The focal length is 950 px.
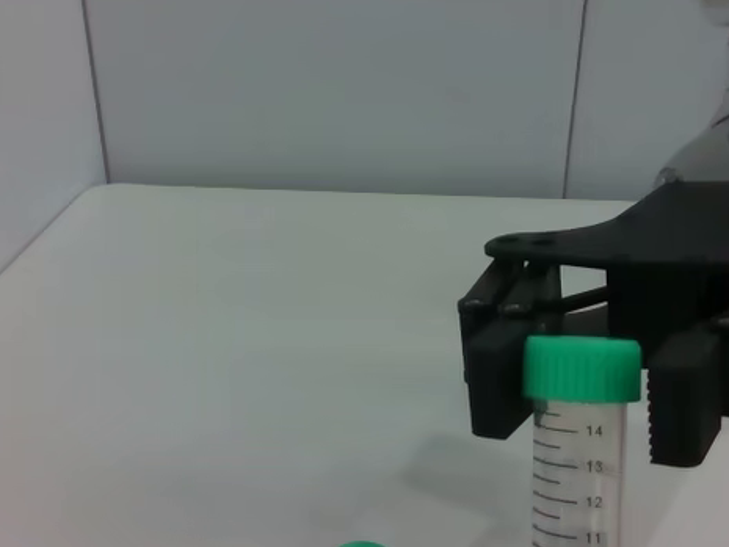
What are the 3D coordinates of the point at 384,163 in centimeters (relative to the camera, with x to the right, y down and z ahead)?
(1.6, -8.8, 76.6)

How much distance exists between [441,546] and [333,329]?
7.32 inches

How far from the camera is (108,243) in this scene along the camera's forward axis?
67.0 centimetres

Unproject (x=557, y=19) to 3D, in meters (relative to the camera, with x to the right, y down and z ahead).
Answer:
(0.140, -0.186, 0.708)

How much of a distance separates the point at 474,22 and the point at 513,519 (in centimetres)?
40.8

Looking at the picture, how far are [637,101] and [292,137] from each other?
26.5cm

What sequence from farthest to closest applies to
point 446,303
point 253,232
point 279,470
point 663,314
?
1. point 253,232
2. point 446,303
3. point 279,470
4. point 663,314

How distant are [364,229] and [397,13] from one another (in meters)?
0.16

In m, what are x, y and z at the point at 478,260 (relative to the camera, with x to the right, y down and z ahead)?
(0.078, -0.009, 0.656)

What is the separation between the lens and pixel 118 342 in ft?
1.81

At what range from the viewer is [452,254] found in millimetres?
663

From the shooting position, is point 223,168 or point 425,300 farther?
point 223,168

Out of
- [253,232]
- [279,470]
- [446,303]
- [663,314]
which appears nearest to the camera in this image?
[663,314]

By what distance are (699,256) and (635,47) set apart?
1.693 ft

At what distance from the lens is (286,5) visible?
0.71m

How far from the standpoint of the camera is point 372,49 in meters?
0.72

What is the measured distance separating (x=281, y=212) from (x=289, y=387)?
237 millimetres

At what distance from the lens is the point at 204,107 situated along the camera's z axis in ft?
2.45

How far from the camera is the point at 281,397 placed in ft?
1.67

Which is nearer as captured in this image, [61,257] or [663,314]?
[663,314]

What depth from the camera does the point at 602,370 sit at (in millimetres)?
209

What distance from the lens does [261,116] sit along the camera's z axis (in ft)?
2.46

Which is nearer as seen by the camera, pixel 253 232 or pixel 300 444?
pixel 300 444
